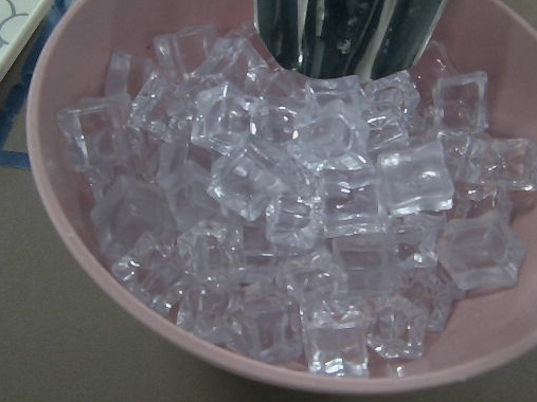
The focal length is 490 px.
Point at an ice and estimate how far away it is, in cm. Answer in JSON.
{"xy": [480, 251], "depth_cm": 18.6}
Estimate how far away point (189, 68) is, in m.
0.219
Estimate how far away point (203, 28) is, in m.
0.229
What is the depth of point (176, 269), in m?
0.169
